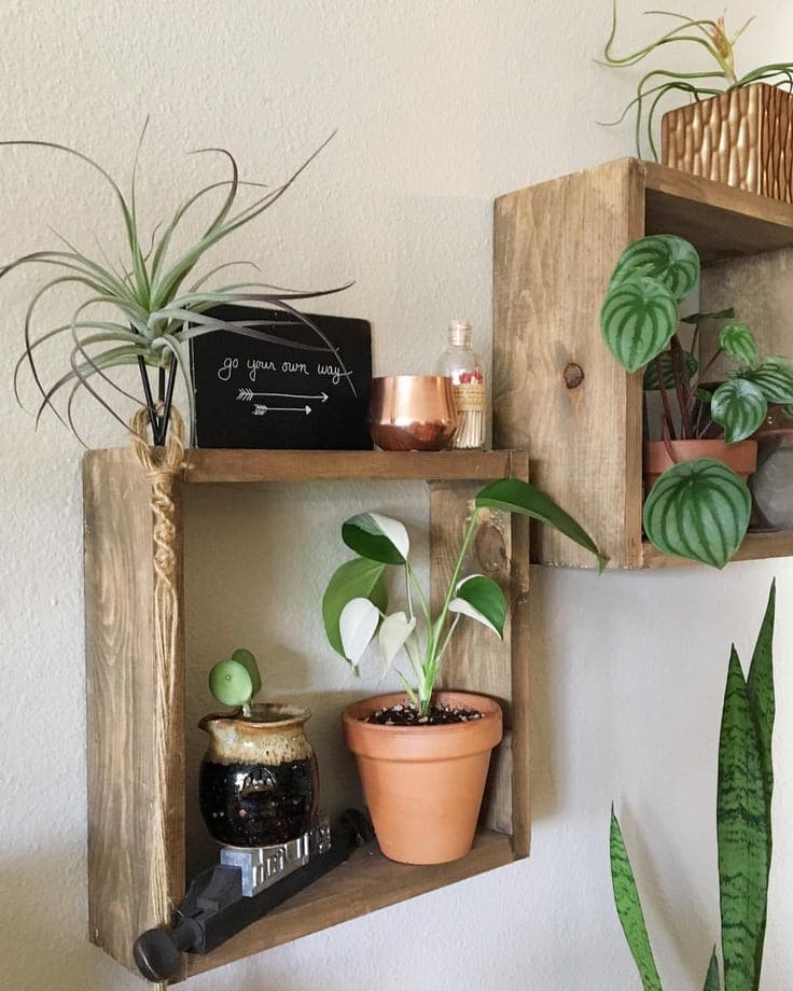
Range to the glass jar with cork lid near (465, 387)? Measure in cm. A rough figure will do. 100
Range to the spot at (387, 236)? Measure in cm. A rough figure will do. 104
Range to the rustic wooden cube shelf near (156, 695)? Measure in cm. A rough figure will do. 83
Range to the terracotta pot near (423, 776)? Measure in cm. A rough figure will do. 95
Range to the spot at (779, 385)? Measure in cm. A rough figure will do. 102
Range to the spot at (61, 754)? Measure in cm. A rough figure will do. 89
